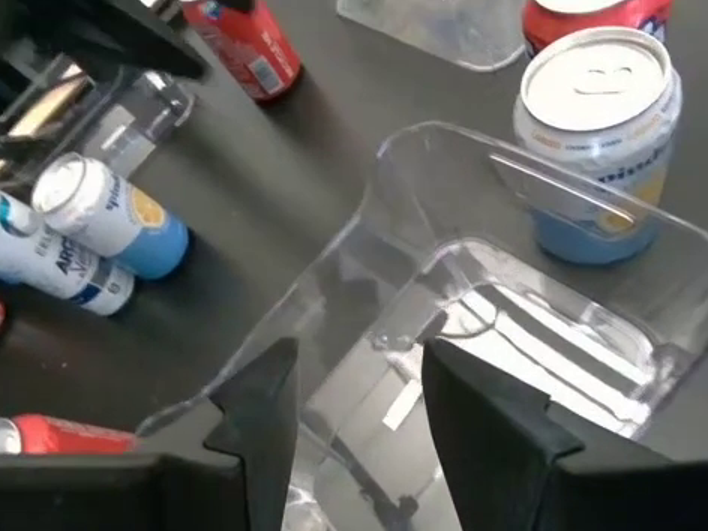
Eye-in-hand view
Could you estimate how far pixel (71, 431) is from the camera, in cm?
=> 28.7 centimetres.
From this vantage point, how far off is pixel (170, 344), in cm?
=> Maybe 40.8 centimetres.
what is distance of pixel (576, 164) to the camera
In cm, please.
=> Roughly 21.7 centimetres from the viewpoint.
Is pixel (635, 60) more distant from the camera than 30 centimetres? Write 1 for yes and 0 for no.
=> 0
